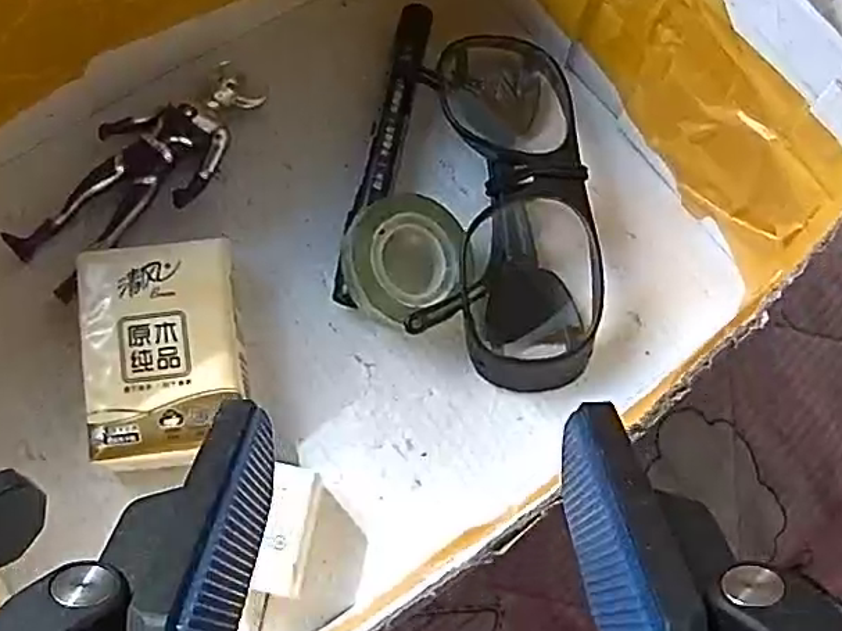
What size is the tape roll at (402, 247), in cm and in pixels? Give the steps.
Actual span ≈ 4.1 cm
Opposite edges: (373, 204), (431, 304)
Span in pixels = sqrt((431 - 373)^2 + (304 - 204)^2) = 116 px
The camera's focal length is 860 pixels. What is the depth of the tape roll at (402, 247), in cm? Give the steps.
Distance = focal length * actual span / span in pixels = 860 * 4.1 / 116 = 30.4 cm
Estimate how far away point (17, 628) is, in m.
0.068
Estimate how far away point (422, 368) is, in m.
0.296
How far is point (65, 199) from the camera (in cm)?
31.2
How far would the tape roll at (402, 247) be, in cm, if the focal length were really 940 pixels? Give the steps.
Distance = focal length * actual span / span in pixels = 940 * 4.1 / 116 = 33.2 cm
